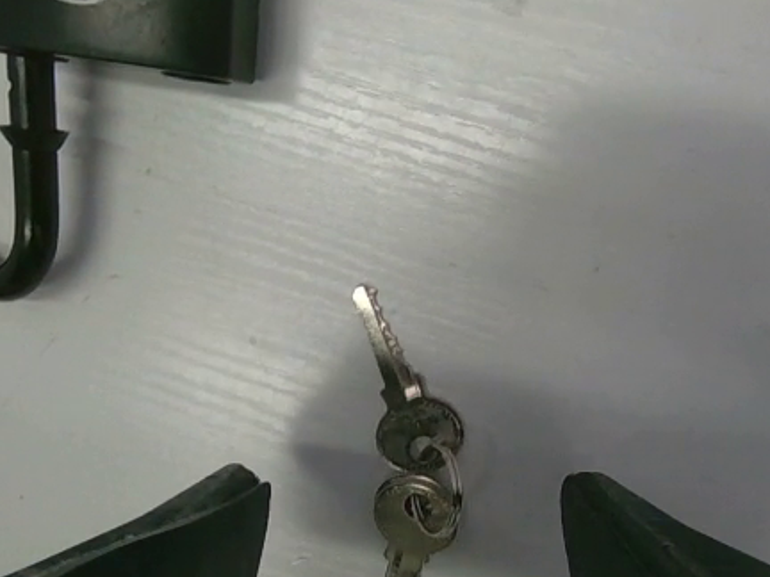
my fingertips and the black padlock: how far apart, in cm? 9.8 cm
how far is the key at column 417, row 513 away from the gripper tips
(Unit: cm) 1.6 cm
